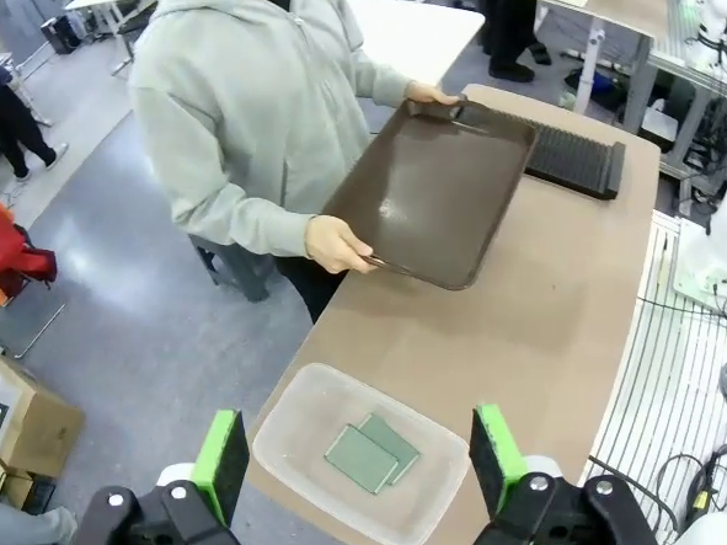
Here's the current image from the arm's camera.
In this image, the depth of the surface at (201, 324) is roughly 1953 mm.
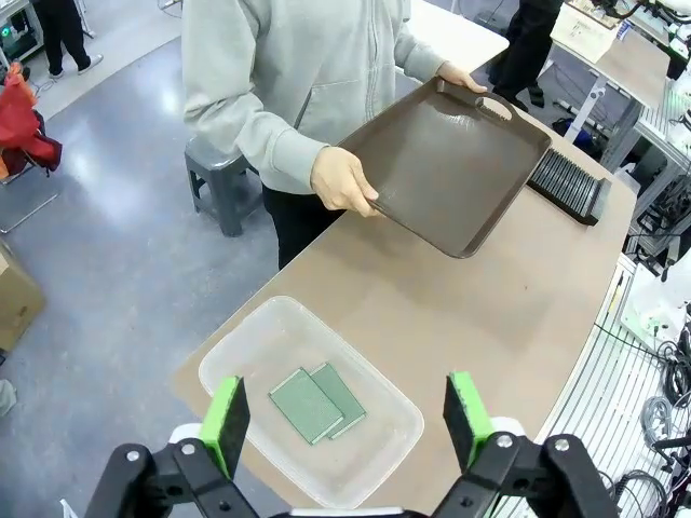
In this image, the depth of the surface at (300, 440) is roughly 611 mm.
